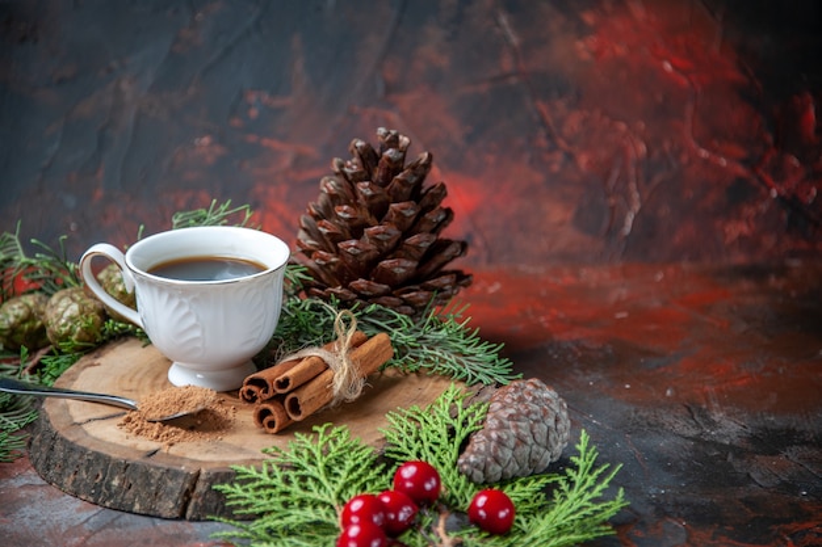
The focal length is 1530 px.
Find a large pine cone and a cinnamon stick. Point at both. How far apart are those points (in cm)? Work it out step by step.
Large pine cone: at (380, 231), depth ≈ 82.1 cm
Cinnamon stick: at (288, 374), depth ≈ 74.0 cm
Gap in the image plane ≈ 8.3 cm
Depth gap = 82.1 - 74.0 = 8.1 cm
Straight-line distance = sqrt(gap in the image plane^2 + depth gap^2) = sqrt(8.3^2 + 8.1^2) = 11.6 cm
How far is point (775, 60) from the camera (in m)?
1.075
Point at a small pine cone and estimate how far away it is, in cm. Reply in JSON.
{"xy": [518, 433], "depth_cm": 72.3}
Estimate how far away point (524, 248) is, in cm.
110.1
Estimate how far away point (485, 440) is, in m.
0.720
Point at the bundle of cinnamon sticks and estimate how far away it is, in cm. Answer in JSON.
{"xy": [307, 382], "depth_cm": 75.1}
